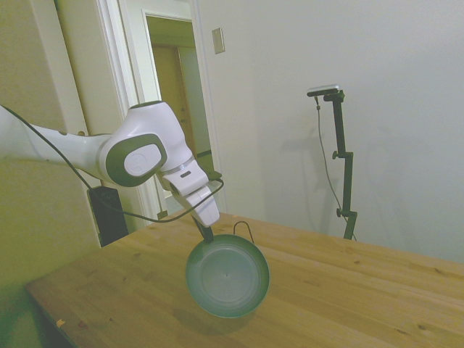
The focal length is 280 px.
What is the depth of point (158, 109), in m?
0.522
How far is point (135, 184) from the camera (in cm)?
50.3
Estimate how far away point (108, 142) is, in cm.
49.4
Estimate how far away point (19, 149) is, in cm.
44.1
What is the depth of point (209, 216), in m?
0.554
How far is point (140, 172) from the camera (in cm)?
49.2
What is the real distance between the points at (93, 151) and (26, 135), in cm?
10.4
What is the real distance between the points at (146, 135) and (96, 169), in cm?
11.7
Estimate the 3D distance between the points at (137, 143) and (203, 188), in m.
0.150
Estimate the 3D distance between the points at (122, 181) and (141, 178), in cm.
3.1
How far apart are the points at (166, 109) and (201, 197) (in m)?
0.180
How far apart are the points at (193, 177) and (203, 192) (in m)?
0.034
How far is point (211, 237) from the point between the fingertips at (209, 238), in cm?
1.0
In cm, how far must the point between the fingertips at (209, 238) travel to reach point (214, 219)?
14.3
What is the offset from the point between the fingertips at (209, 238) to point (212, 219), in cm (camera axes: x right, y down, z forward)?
1.4, -6.7, -12.9
